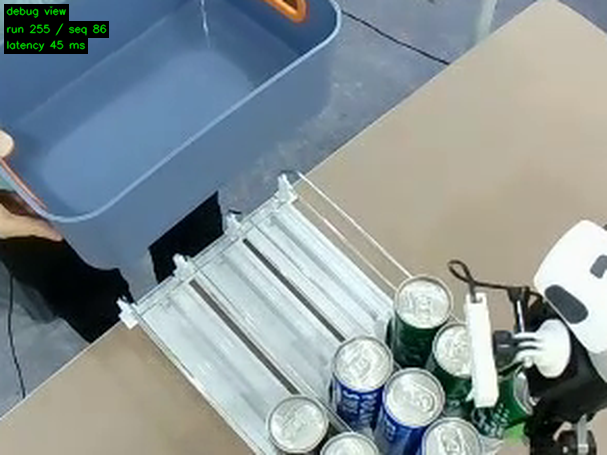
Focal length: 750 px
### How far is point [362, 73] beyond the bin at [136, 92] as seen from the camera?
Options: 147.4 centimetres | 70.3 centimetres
147.4 centimetres

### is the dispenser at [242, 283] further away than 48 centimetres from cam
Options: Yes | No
Yes

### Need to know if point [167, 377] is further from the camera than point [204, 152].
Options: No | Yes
Yes

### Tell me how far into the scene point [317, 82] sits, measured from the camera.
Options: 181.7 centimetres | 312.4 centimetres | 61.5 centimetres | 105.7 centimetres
61.5 centimetres

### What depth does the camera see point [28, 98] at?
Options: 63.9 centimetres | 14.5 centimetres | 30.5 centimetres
63.9 centimetres

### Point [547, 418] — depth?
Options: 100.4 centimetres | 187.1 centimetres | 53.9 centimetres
53.9 centimetres

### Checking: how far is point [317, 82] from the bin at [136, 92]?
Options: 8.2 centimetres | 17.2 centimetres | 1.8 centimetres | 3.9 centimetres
17.2 centimetres

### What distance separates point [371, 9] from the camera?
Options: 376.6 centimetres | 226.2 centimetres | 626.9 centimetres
226.2 centimetres

